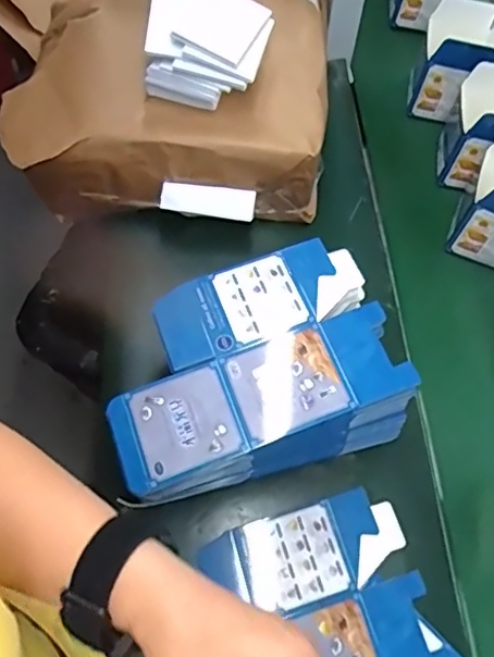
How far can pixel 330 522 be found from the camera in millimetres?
564

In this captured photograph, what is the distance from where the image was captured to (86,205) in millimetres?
677

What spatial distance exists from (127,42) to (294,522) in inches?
20.56

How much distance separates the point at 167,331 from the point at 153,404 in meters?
0.066

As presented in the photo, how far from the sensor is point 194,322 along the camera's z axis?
52.1cm

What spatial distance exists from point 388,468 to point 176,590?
0.342 meters

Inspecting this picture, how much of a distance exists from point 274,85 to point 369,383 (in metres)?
0.361

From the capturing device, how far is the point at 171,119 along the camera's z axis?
0.639 meters

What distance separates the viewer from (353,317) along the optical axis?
51.5cm

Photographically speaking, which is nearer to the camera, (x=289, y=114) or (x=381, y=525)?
(x=381, y=525)

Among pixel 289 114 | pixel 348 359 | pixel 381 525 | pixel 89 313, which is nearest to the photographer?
pixel 348 359

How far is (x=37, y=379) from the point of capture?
1370mm

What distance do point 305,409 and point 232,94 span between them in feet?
1.176

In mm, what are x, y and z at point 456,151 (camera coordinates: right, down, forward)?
(240, -202, 677)

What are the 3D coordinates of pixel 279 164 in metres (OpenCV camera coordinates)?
(0.033, -0.167, 0.608)

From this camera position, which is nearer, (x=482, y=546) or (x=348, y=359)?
(x=348, y=359)

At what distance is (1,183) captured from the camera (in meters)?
1.398

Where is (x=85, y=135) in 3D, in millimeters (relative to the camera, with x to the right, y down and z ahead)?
(-167, -200, 620)

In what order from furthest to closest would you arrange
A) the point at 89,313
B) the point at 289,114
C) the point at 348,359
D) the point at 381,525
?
the point at 89,313
the point at 289,114
the point at 381,525
the point at 348,359

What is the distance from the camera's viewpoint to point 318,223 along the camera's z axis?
0.694m

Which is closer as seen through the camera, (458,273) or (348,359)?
(348,359)

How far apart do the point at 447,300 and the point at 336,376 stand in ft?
0.819

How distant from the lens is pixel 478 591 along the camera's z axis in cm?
60.1
